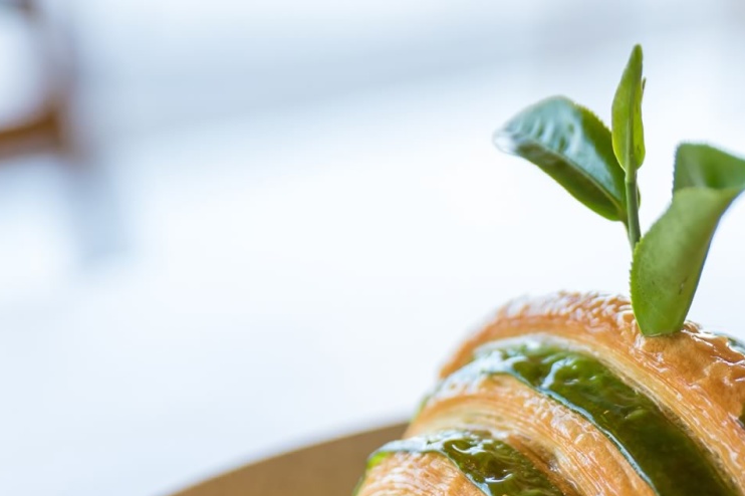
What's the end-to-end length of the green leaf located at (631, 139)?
Around 35 mm
